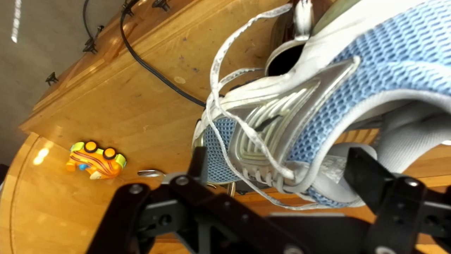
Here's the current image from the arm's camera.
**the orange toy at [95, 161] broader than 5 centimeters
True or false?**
True.

